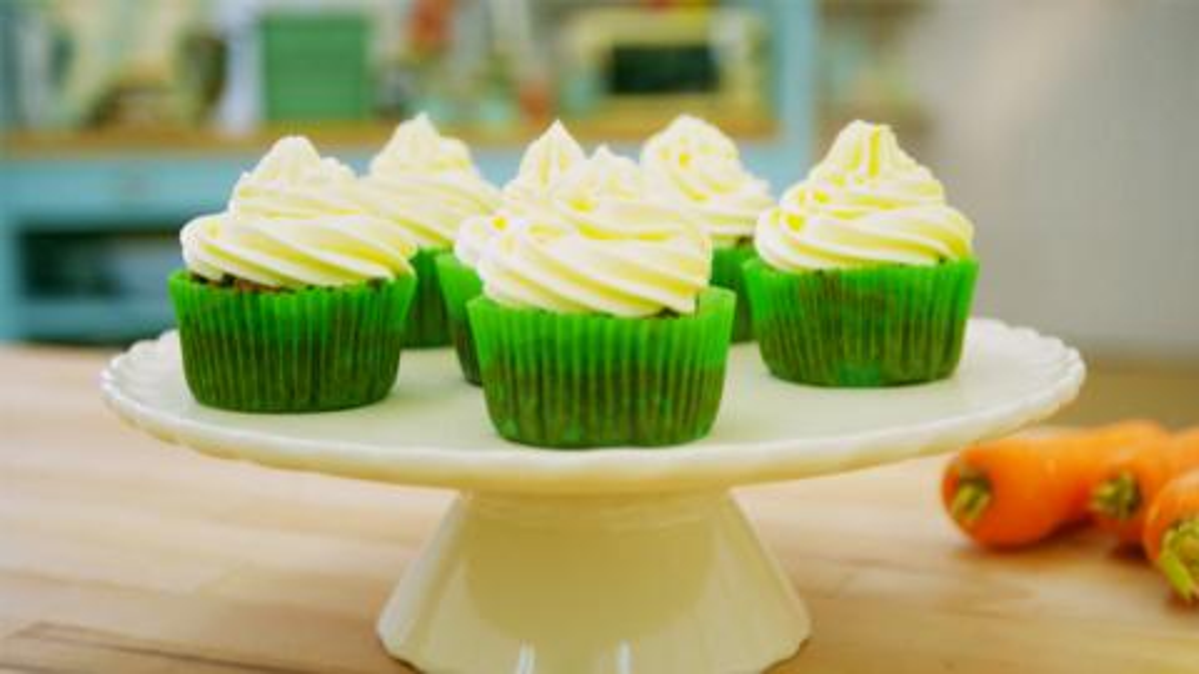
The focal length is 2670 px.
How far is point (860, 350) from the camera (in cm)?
83.5
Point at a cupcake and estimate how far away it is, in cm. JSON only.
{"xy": [600, 318], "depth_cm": 74.7}
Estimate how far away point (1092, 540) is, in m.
0.91
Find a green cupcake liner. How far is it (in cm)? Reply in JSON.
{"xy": [603, 373], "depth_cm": 74.8}
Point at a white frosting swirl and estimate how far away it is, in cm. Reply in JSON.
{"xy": [296, 228], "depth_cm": 80.1}
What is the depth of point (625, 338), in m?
0.75
